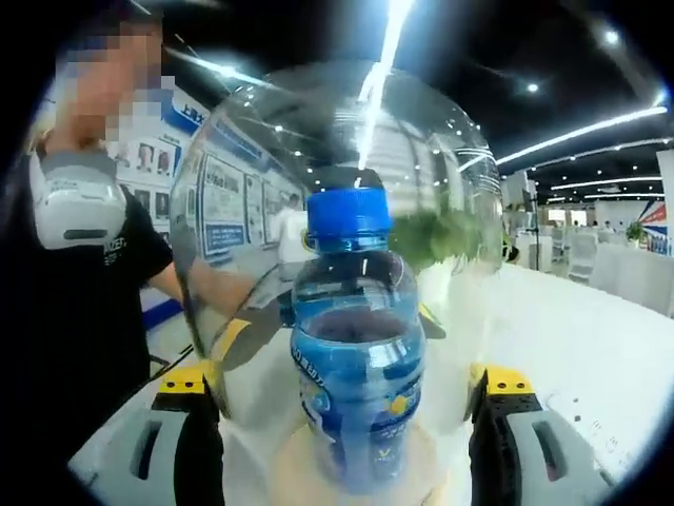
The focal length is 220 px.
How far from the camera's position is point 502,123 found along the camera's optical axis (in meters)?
2.346

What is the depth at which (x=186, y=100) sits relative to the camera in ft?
4.485

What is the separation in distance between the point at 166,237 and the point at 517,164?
5.662 m

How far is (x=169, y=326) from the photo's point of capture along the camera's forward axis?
123.2cm

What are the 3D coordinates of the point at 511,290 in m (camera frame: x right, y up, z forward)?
(0.546, -0.103, 0.585)

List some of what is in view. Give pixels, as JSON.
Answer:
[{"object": "dome", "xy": [337, 179]}]

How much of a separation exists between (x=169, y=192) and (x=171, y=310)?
99.6 cm

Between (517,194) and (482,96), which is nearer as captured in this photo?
(482,96)

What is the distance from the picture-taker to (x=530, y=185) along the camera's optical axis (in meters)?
3.060

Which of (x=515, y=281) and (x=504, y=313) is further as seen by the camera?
(x=515, y=281)

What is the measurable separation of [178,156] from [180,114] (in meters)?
0.462

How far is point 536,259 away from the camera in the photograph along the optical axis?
268.7cm

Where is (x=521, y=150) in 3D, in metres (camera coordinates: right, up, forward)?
(3.241, 2.012, 2.776)

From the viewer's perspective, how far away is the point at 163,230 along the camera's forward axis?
53.81 inches

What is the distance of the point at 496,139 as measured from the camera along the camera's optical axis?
2801 mm

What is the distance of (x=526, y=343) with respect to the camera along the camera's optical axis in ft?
0.953

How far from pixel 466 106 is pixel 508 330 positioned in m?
3.327
